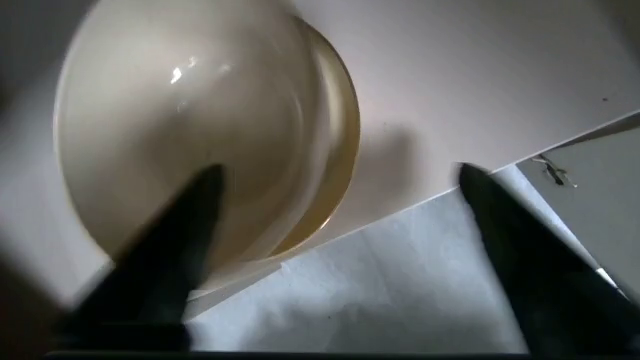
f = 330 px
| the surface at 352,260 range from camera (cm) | 65 |
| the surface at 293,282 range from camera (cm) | 68 |
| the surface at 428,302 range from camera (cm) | 61 |
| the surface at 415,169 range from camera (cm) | 16 |
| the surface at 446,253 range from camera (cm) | 60 |
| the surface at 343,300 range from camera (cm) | 66 |
